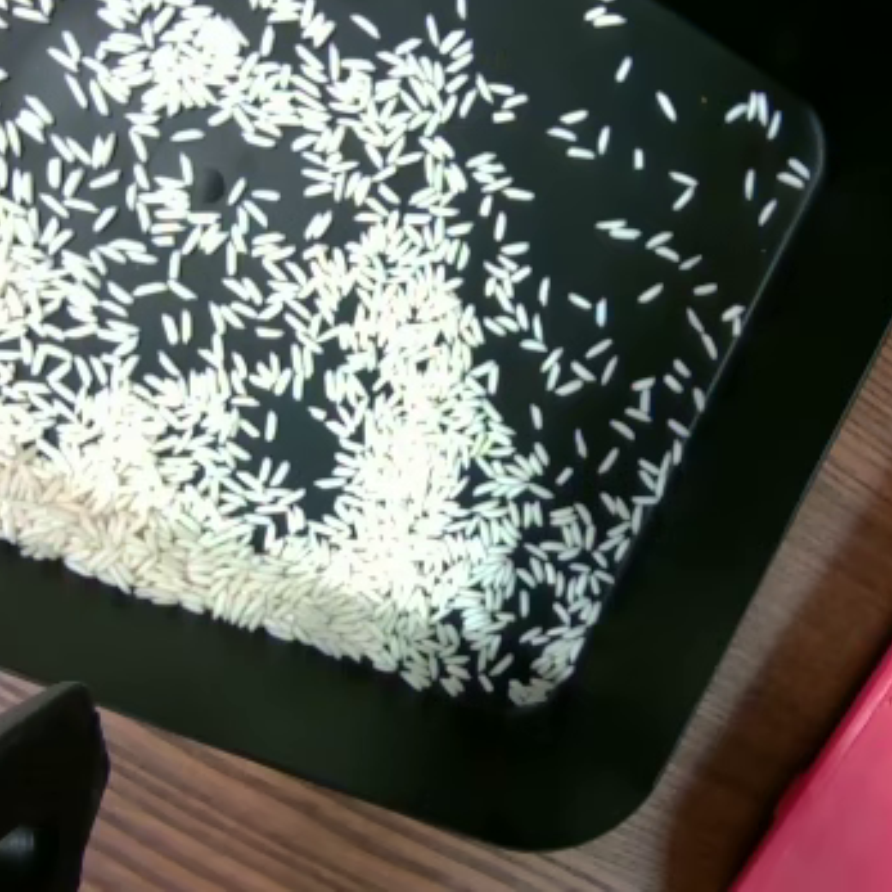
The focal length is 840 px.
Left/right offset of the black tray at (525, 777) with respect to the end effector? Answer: Right: 0.4 cm.
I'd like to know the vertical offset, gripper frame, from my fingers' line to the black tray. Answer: Down: 8.0 cm.
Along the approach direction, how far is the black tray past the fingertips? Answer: 6.3 cm.
